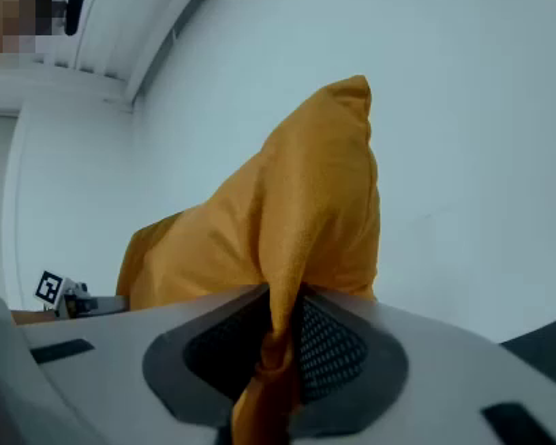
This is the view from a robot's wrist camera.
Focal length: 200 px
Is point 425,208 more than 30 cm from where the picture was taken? Yes.
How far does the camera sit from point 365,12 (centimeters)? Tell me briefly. Looking through the camera, point 365,12 is about 40.1 cm away.
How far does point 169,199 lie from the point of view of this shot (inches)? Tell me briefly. Measured from the camera, point 169,199 is 48.7 in away.
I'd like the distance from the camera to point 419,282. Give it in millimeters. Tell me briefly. From the viewpoint of this photo, point 419,282 is 468 mm away.
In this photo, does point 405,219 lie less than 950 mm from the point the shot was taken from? Yes.
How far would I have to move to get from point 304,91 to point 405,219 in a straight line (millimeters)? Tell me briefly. A straight line from point 304,91 to point 405,219 would be 505 mm long.
